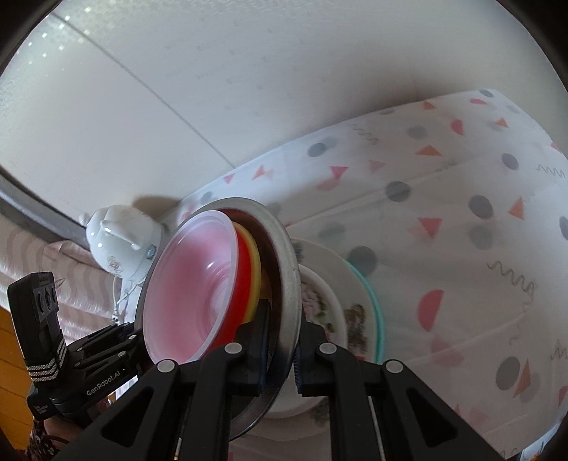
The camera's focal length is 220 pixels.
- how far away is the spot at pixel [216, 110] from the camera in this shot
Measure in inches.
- 11.6 inches
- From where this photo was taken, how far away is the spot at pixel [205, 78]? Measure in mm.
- 241 millimetres
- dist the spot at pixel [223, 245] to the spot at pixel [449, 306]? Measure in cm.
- 19.8 centimetres
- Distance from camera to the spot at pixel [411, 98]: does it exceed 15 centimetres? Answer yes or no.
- yes
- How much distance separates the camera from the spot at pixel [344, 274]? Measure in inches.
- 6.9 inches
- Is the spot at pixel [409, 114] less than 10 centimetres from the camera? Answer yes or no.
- no
